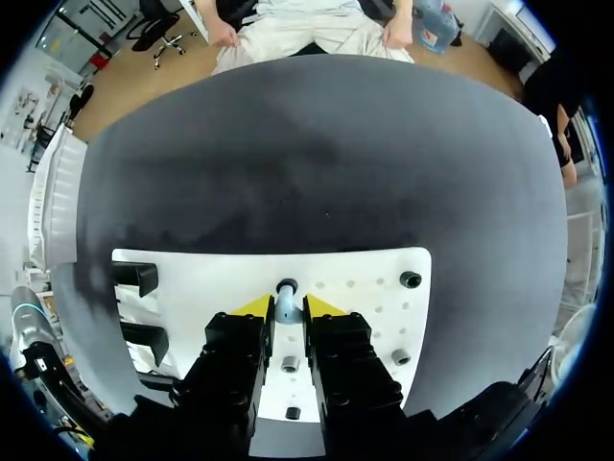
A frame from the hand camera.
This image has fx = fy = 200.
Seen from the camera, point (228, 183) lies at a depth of 5.8 inches.
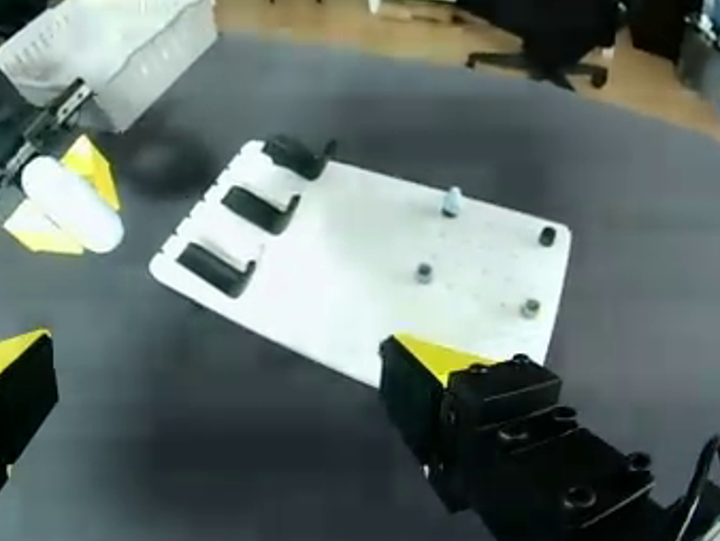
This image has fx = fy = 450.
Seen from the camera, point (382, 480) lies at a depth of 10.0 inches.
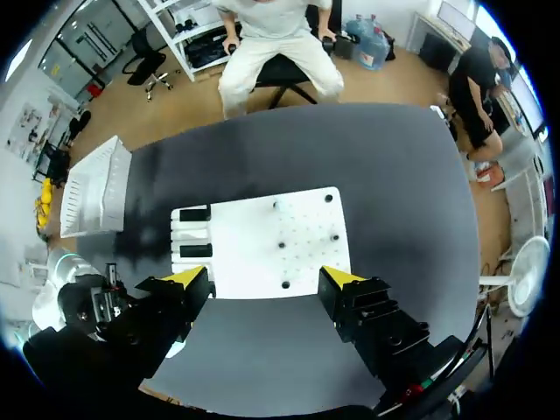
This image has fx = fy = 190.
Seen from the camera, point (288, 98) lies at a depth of 45.1 inches.
